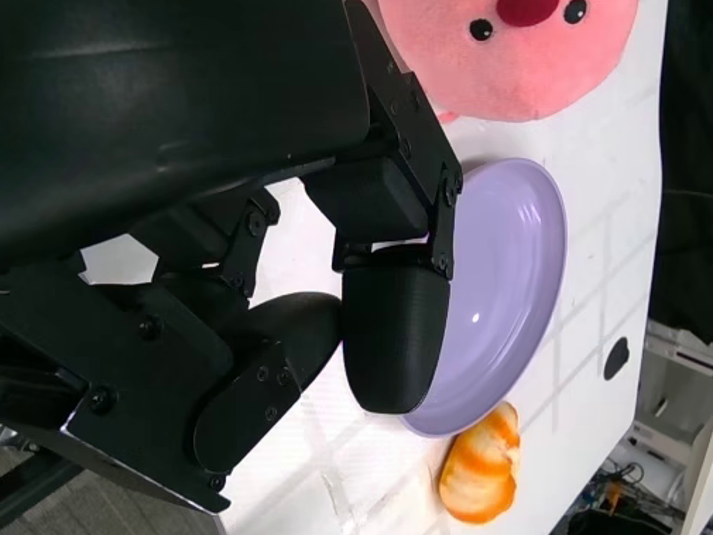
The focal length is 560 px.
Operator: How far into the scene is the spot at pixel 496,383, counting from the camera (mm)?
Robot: Roughly 444 millimeters
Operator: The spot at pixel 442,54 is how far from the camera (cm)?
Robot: Roughly 25.0 centimeters
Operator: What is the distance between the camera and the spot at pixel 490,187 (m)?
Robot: Roughly 0.382 meters
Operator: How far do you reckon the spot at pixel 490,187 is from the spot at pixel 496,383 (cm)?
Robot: Roughly 16.2 centimeters
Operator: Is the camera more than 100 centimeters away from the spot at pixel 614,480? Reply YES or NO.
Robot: YES
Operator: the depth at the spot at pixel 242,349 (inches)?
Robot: Roughly 4.1 inches
